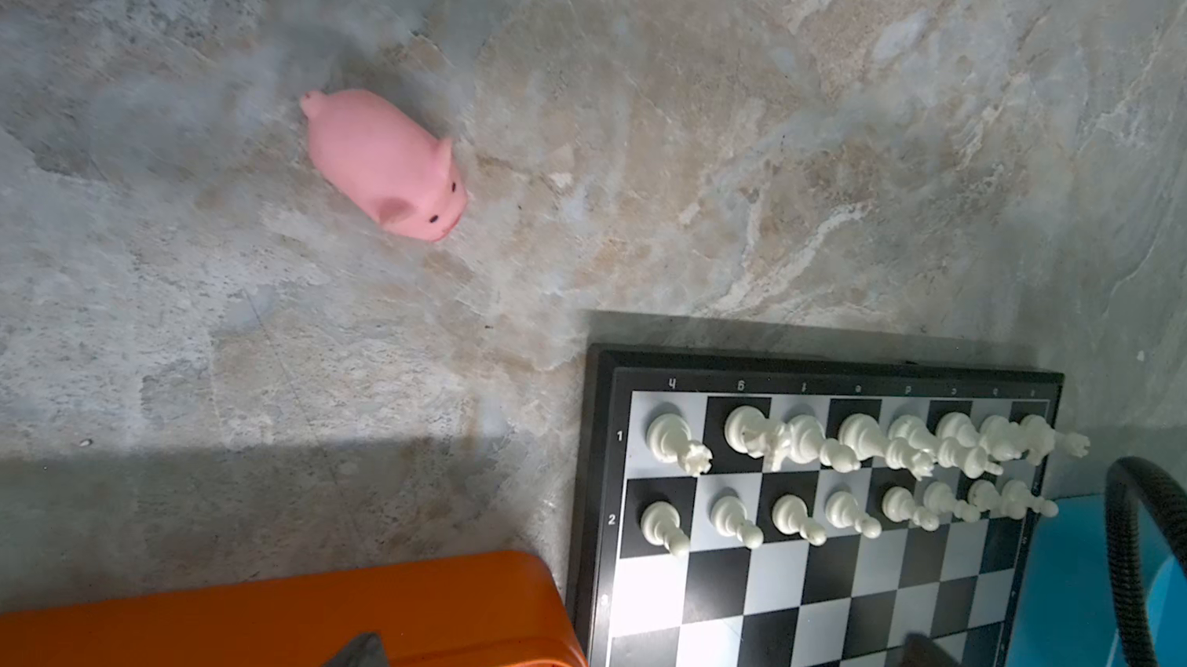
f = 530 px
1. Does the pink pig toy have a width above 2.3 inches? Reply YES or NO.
NO
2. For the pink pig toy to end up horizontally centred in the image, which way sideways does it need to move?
right
